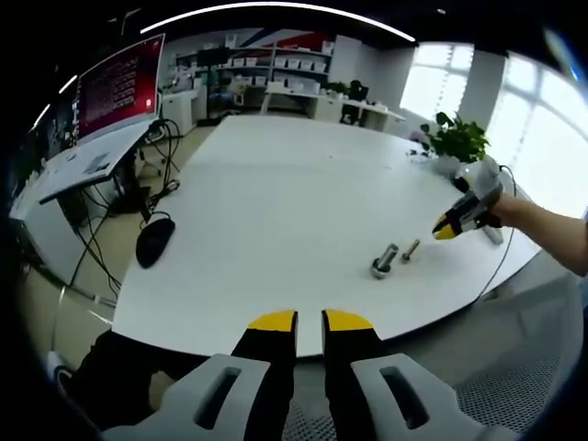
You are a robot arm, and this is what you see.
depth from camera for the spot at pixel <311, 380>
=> Approx. 191 millimetres
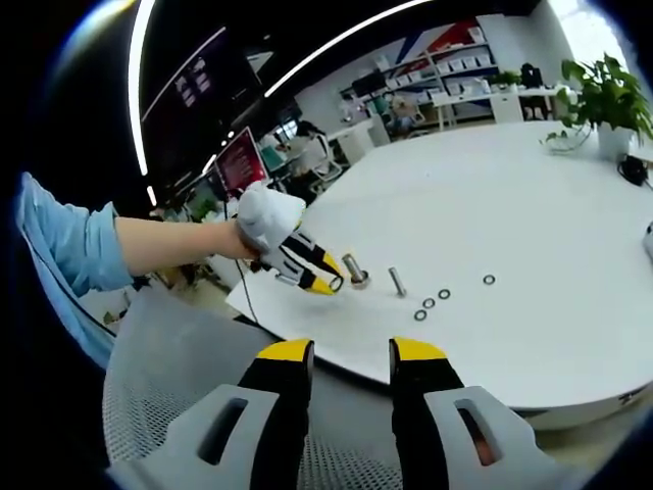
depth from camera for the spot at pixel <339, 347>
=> Approx. 307 millimetres
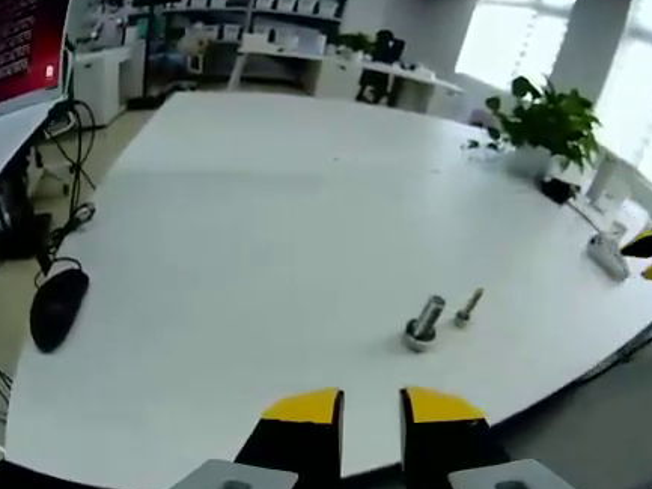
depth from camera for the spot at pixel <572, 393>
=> Approx. 293 millimetres
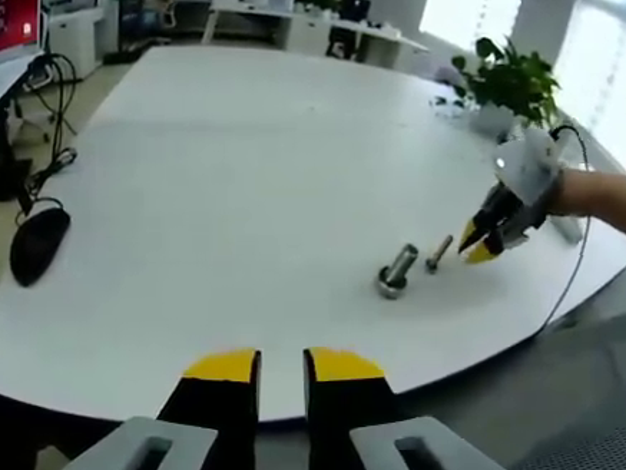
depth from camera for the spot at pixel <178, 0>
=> Approx. 2758 millimetres
